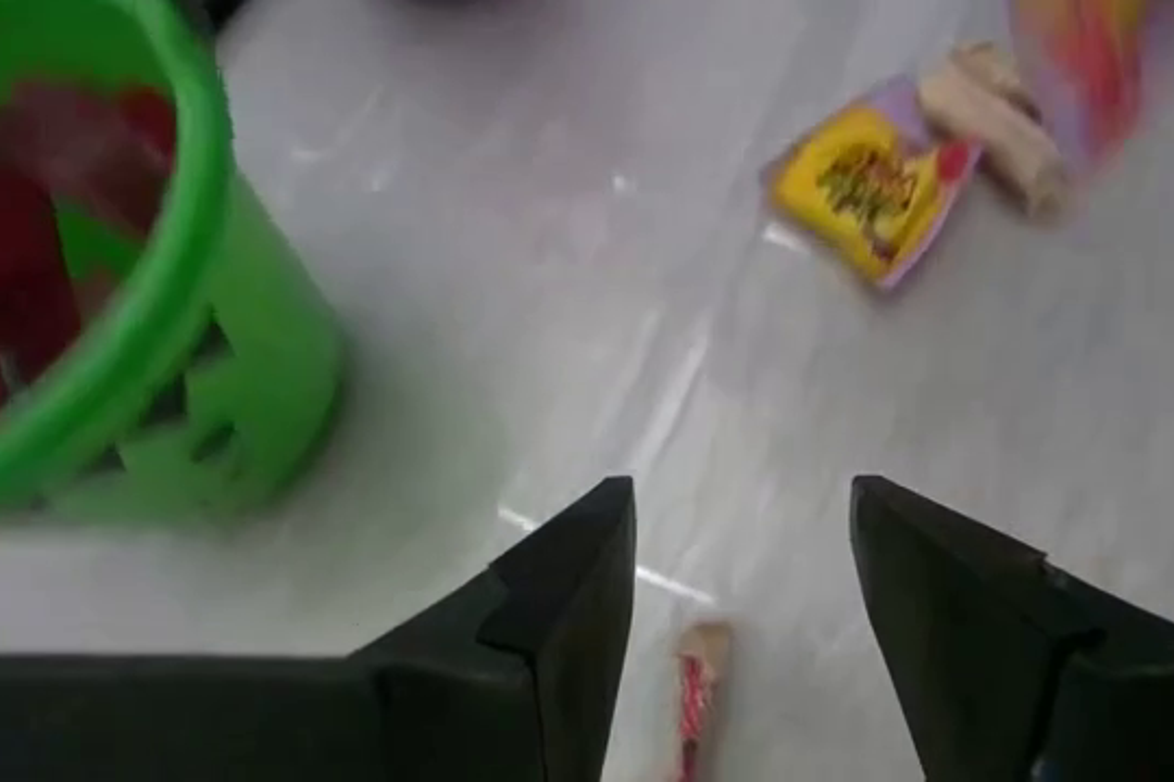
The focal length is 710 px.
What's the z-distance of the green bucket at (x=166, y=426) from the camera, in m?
0.18
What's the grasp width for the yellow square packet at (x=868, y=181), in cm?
7
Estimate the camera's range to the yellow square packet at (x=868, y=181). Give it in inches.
11
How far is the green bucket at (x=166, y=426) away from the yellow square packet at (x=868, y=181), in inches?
10
